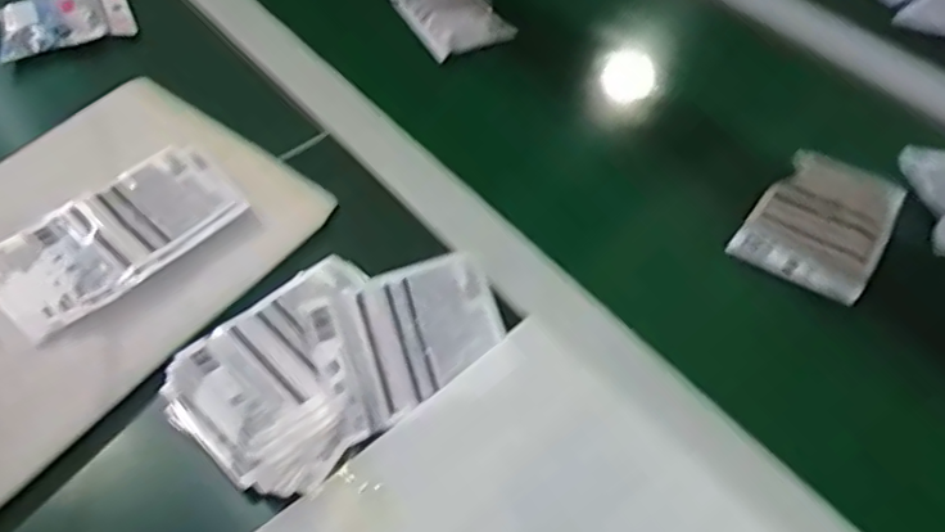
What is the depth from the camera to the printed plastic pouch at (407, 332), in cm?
52.1
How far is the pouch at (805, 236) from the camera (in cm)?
61.7
